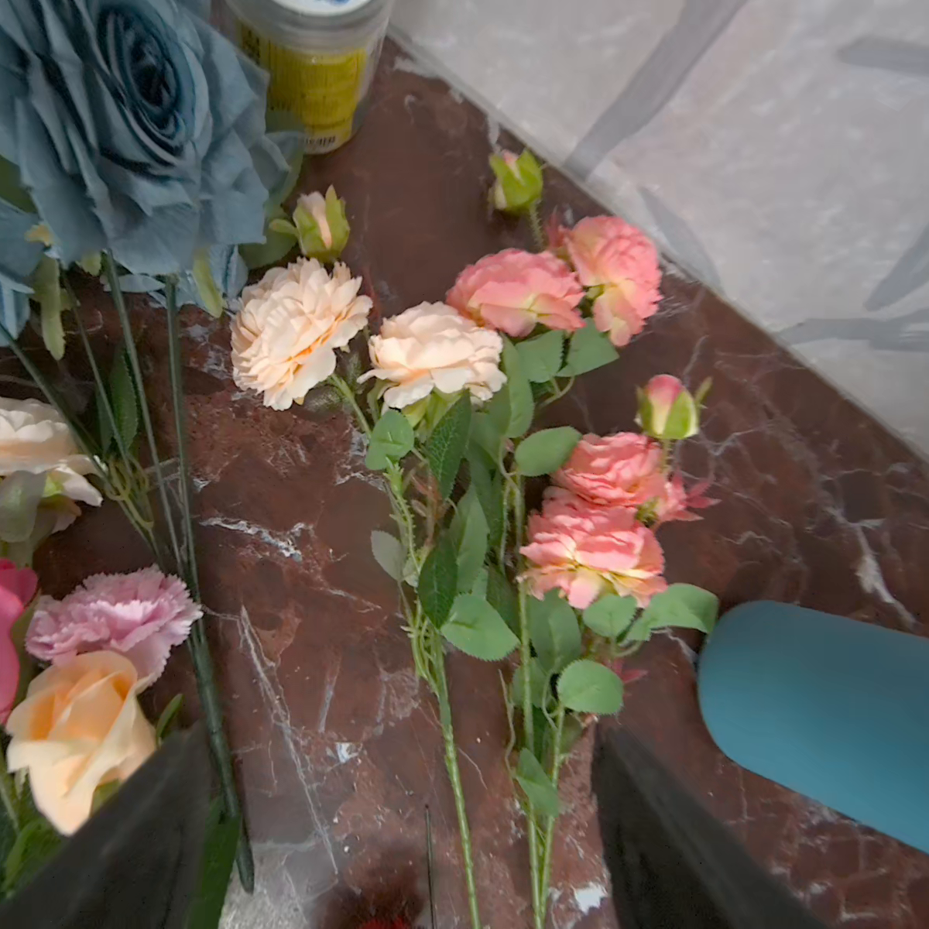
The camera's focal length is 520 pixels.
Suppose someone insists the round sunflower-labelled jar at x=313, y=40 is not closer to the camera than the blue rose at x=117, y=98. Are they wrong or right? Format: JSON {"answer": "right"}
Which half of a non-mirrored copy of this photo contains the round sunflower-labelled jar at x=313, y=40, left or right? Format: JSON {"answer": "left"}
If this photo were flipped top-to-bottom, which side of the round sunflower-labelled jar at x=313, y=40 would the blue rose at x=117, y=98 be on: left or right? Format: JSON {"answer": "left"}
